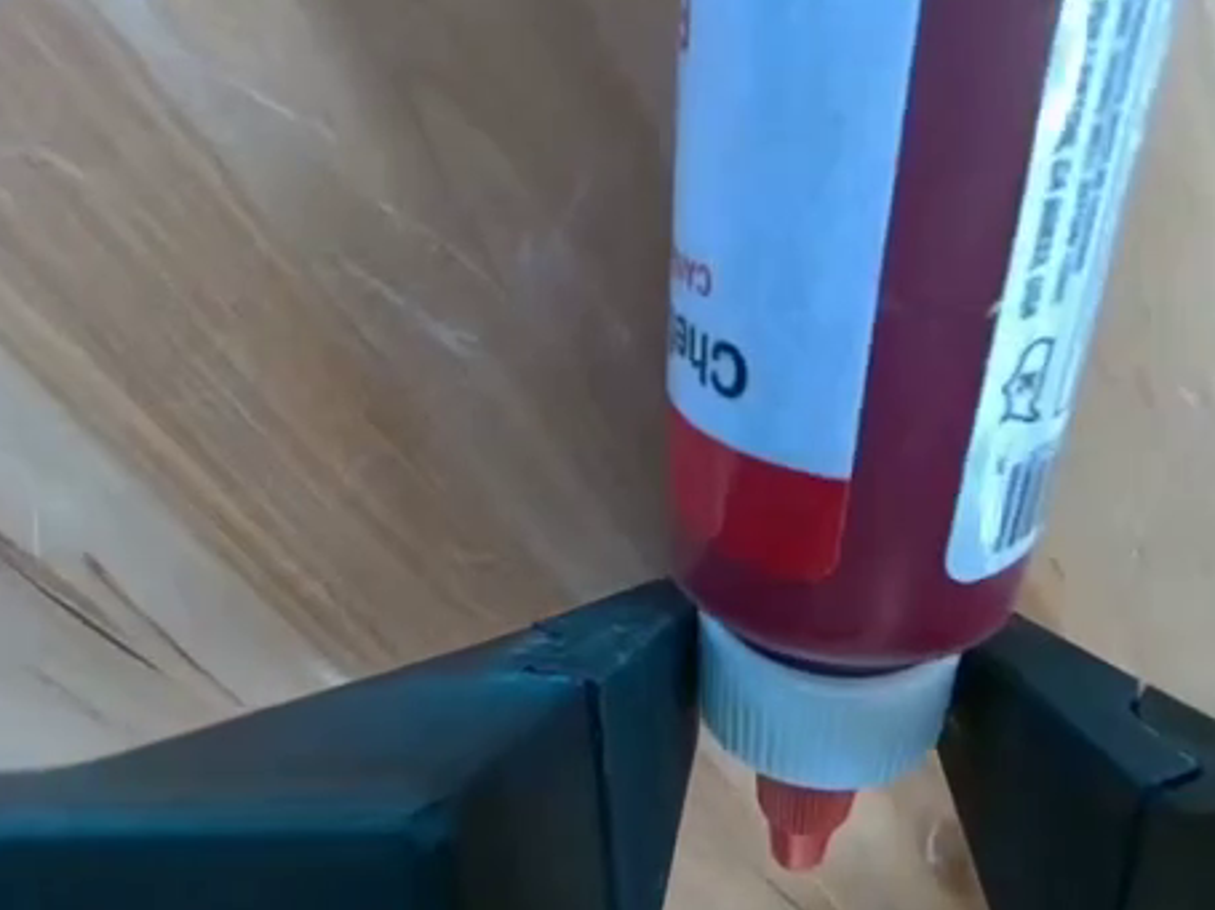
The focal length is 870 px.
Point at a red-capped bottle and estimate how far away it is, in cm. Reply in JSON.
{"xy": [911, 116], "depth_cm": 5.6}
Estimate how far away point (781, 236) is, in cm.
6.1
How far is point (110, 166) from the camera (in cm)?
7.7
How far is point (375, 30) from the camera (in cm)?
7.4
